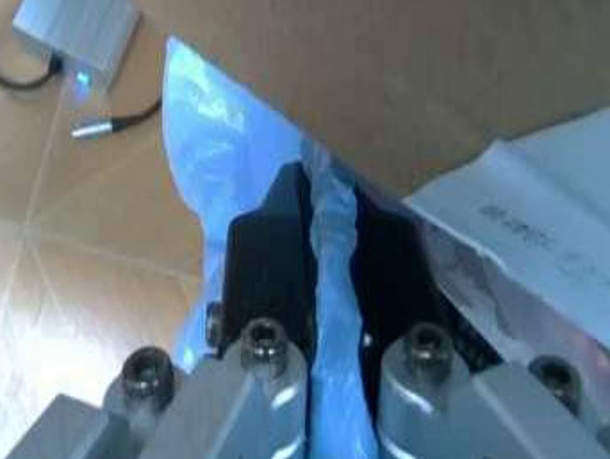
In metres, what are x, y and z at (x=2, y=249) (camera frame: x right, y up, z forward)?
(-0.372, -0.018, 0.696)

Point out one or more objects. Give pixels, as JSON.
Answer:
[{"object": "blue bag", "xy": [216, 106]}]

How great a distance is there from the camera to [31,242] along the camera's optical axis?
705 mm

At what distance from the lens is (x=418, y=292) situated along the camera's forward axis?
0.358ft

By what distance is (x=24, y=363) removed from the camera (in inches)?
26.41

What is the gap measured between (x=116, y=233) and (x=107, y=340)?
0.334 ft

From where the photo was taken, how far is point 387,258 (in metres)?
0.114

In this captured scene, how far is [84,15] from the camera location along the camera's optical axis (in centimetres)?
74.7

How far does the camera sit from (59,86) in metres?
0.757

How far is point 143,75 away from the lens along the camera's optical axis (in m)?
0.781

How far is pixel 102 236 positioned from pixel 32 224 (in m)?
0.087

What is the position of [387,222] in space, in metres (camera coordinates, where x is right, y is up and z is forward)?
(0.017, 0.001, 0.120)

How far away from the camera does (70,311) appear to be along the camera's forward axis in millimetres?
693
